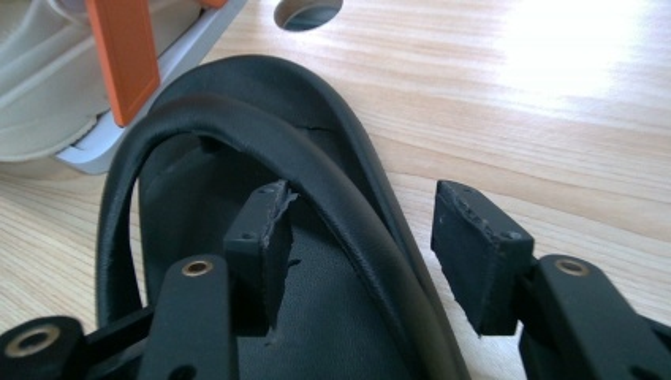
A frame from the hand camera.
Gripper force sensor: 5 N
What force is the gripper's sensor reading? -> 5 N
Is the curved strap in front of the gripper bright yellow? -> No, the curved strap is black.
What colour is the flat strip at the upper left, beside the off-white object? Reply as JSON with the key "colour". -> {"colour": "orange"}
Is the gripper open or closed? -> The gripper is open, with a clear gap between its two fingers.
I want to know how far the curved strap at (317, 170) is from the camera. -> About 9.5cm
